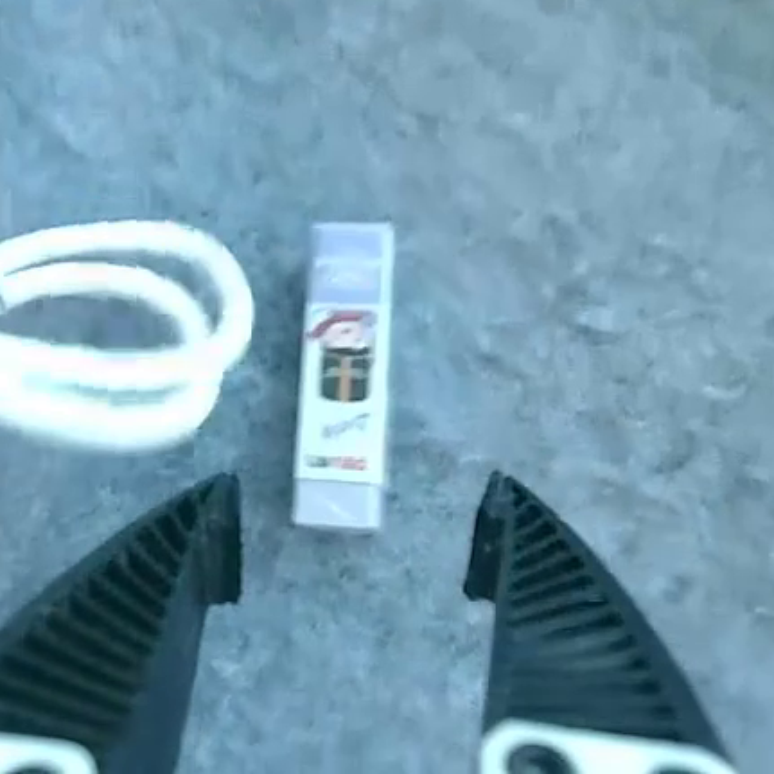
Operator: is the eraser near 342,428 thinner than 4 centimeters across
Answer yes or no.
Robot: Yes
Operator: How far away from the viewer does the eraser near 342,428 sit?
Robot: 15.5 centimeters
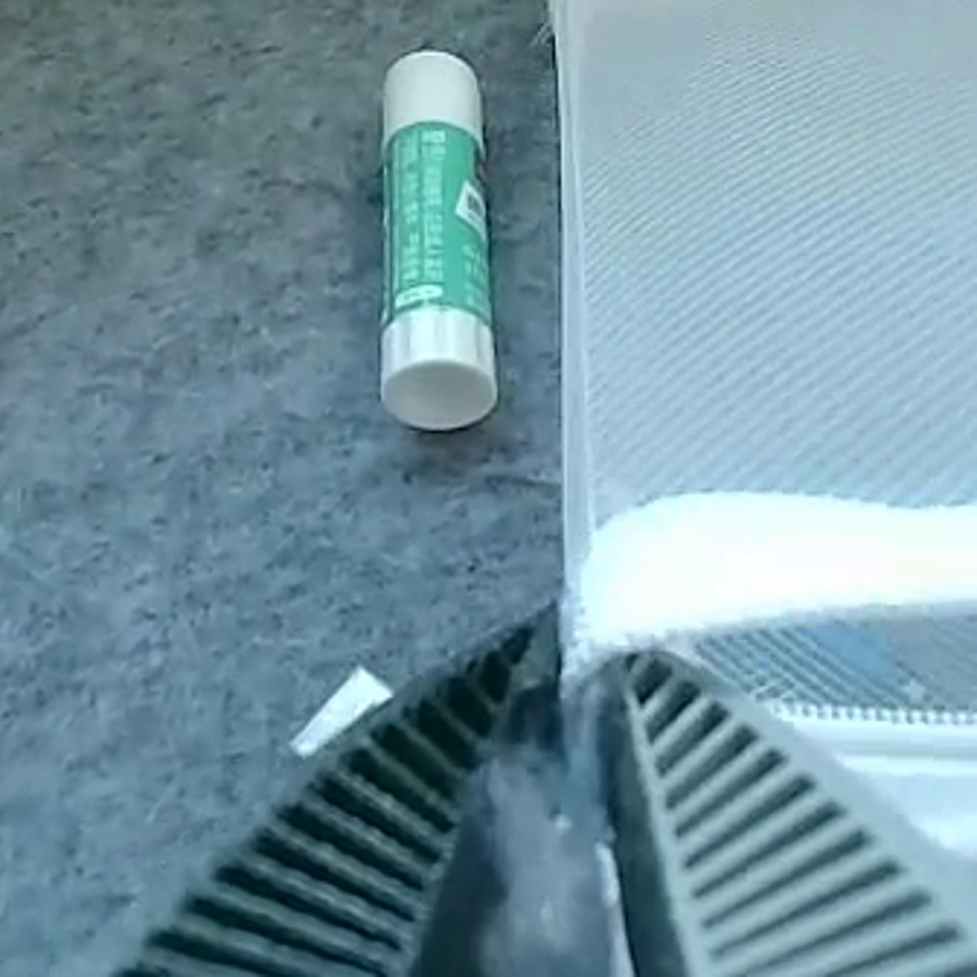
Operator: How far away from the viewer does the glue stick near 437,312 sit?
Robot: 22.9 centimeters
